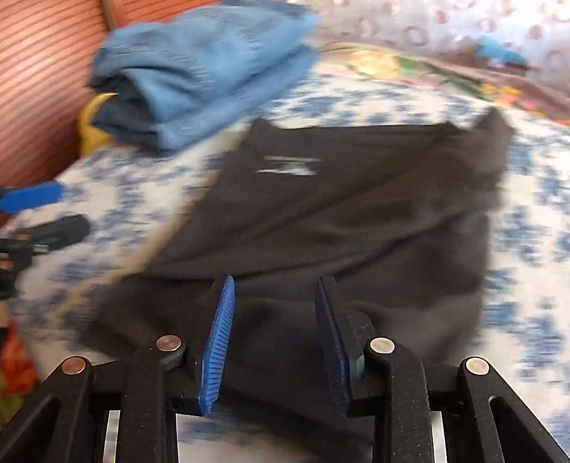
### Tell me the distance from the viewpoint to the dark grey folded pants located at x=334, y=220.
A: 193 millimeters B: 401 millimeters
A

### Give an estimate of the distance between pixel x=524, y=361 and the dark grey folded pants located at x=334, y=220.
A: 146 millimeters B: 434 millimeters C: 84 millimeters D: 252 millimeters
A

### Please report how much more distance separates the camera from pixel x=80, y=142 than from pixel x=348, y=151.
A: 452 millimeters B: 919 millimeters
A

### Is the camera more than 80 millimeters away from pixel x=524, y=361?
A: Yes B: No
A

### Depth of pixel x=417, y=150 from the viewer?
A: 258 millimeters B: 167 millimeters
A

